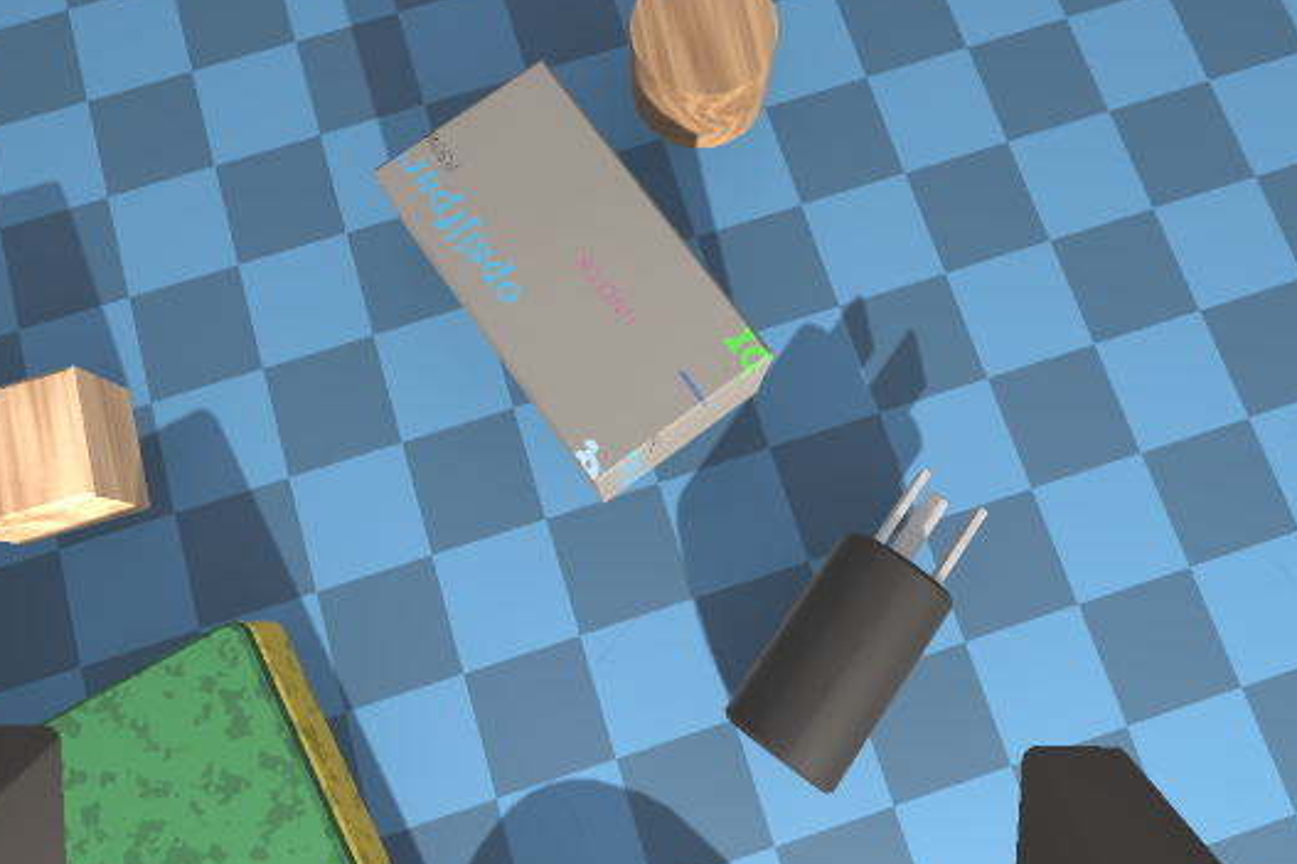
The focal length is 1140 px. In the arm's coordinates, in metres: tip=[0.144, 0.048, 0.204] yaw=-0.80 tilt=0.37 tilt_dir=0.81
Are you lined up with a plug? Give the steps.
Plug: pixel (850, 643)
Where the gripper would land: (604, 706)
Error right in the image ≈ 0.045 m
Error up in the image ≈ 0.013 m
Image right, in the arm's axes = (cos(yaw), sin(yaw)) = (cos(-0.80), sin(-0.80)) = (0.697, -0.717)
Image up, in the arm's axes = (-sin(yaw), cos(yaw)) = (0.717, 0.697)
Move = error right * image right + error up * image up = 0.045 * (0.697, -0.717) + 0.013 * (0.717, 0.697) = (0.041, -0.023) m
Target = tip + move = (0.144, 0.048) + (0.041, -0.023) = (0.185, 0.025) m
Distance to move = sqrt(0.041^2 + (-0.023)^2) = 0.047 m
Lined up (within 0.02 m)? 0.047 >= 0.02, so no
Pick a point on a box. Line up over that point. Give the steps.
Box: pixel (574, 279)
Where the gripper would land: (604, 706)
Error right in the image ≈ -0.006 m
Error up in the image ≈ 0.078 m
Image right, in the arm's axes = (cos(yaw), sin(yaw)) = (cos(-0.80), sin(-0.80)) = (0.697, -0.717)
Image up, in the arm's axes = (-sin(yaw), cos(yaw)) = (0.717, 0.697)
Move = error right * image right + error up * image up = -0.006 * (0.697, -0.717) + 0.078 * (0.717, 0.697) = (0.052, 0.059) m
Target = tip + move = (0.144, 0.048) + (0.052, 0.059) = (0.196, 0.107) m
Distance to move = sqrt(0.052^2 + 0.059^2) = 0.079 m
Already lined up (within 0.02 m)? 0.079 >= 0.02, so no
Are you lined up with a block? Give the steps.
Block: pixel (43, 456)
Where the gripper would land: (604, 706)
Error right in the image ≈ -0.108 m
Error up in the image ≈ 0.045 m
Image right, in the arm's axes = (cos(yaw), sin(yaw)) = (cos(-0.80), sin(-0.80)) = (0.697, -0.717)
Image up, in the arm's axes = (-sin(yaw), cos(yaw)) = (0.717, 0.697)
Move = error right * image right + error up * image up = -0.108 * (0.697, -0.717) + 0.045 * (0.717, 0.697) = (-0.043, 0.109) m
Target = tip + move = (0.144, 0.048) + (-0.043, 0.109) = (0.101, 0.157) m
Distance to move = sqrt((-0.043)^2 + 0.109^2) = 0.117 m
Lined up (within 0.02 m)? 0.117 >= 0.02, so no
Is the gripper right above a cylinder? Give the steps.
Cylinder: pixel (702, 52)
Where the gripper would land: (604, 706)
Error right in the image ≈ 0.019 m
Error up in the image ≈ 0.131 m
Image right, in the arm's axes = (cos(yaw), sin(yaw)) = (cos(-0.80), sin(-0.80)) = (0.697, -0.717)
Image up, in the arm's axes = (-sin(yaw), cos(yaw)) = (0.717, 0.697)
Move = error right * image right + error up * image up = 0.019 * (0.697, -0.717) + 0.131 * (0.717, 0.697) = (0.107, 0.078) m
Target = tip + move = (0.144, 0.048) + (0.107, 0.078) = (0.251, 0.126) m
Distance to move = sqrt(0.107^2 + 0.078^2) = 0.132 m
Lined up (within 0.02 m)? 0.132 >= 0.02, so no
